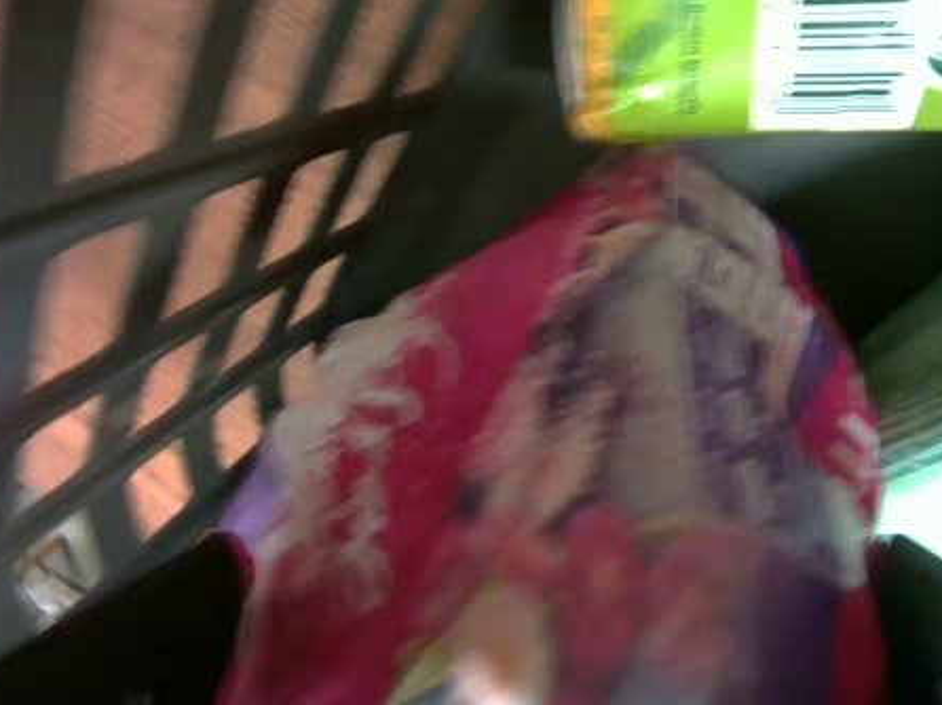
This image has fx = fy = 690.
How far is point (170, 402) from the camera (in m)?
0.133
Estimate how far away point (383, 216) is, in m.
0.165
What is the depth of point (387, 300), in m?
0.185
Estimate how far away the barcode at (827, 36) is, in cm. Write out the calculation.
Actual size ≈ 2.1 cm
Edges: (759, 36), (934, 36)
Size in the image = 934 - 759 = 175 px
Distance from the camera = focal length × actual size / size in the image = 690 × 2.1 / 175 = 8.3 cm
